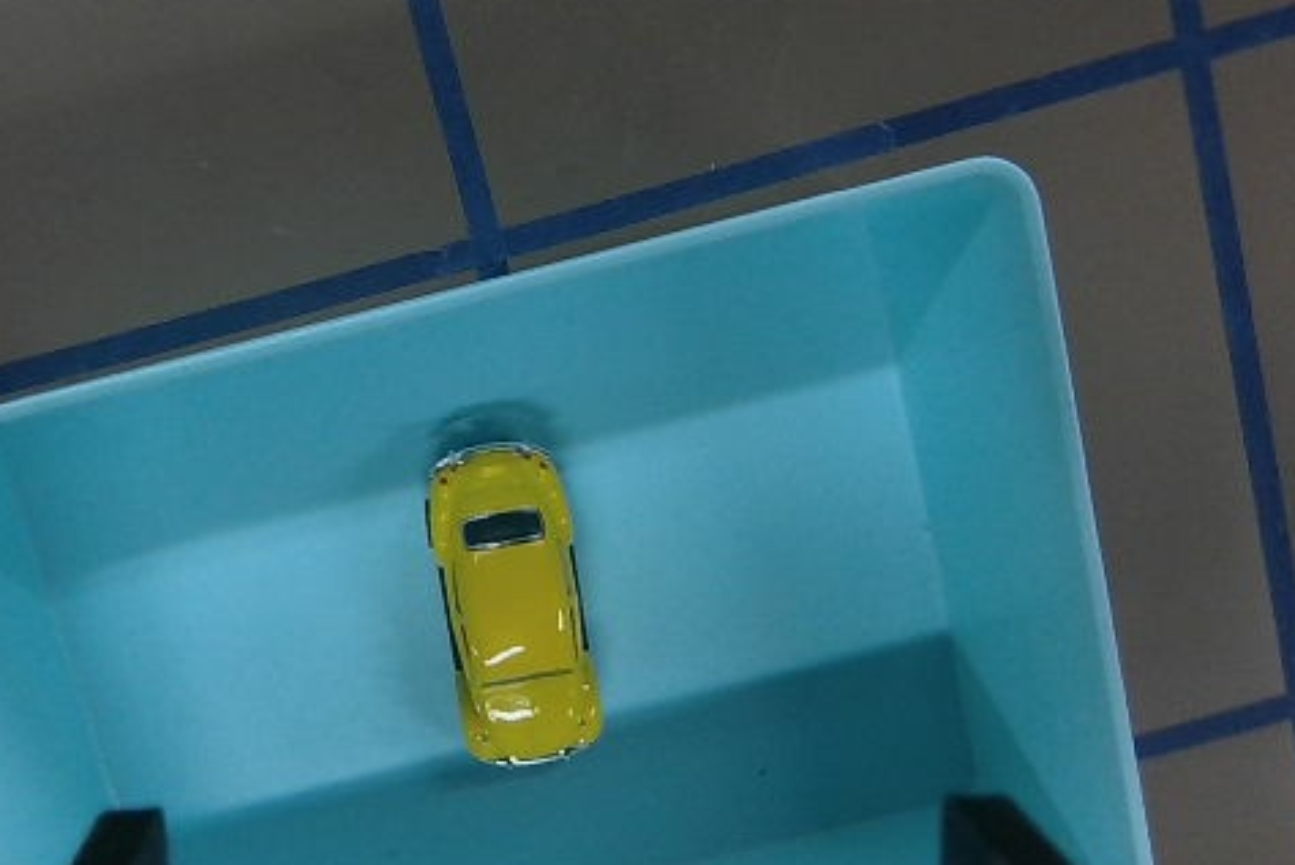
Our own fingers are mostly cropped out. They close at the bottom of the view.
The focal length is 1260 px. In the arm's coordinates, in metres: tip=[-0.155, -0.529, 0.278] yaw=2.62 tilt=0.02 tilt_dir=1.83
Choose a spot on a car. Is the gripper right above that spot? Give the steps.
Car: at (497, 517)
Where the gripper would land: (480, 471)
Offset right in the picture ≈ 0.004 m
Offset up in the picture ≈ -0.014 m
Picture right, in the arm's axes = (cos(yaw), sin(yaw)) = (cos(2.62), sin(2.62)) = (-0.867, 0.498)
Picture up, in the arm's axes = (-sin(yaw), cos(yaw)) = (-0.498, -0.867)
Move = offset right × picture right + offset up × picture up = 0.004 × (-0.867, 0.498) + (-0.014) × (-0.498, -0.867) = (0.004, 0.014) m
Goal = tip + move = (-0.155, -0.529) + (0.004, 0.014) = (-0.151, -0.515) m
Length of the move = √(0.004² + 0.014²) = 0.015 m
Lined up (within 0.02 m)? 0.015 < 0.02, so yes
